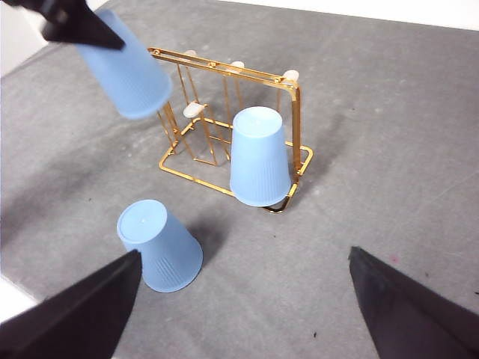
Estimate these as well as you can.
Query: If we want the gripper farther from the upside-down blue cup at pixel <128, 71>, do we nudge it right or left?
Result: Right.
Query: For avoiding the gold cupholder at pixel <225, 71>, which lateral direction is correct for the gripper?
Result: Right.
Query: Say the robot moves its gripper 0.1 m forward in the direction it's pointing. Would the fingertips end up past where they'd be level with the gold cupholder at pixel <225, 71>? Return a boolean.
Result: False
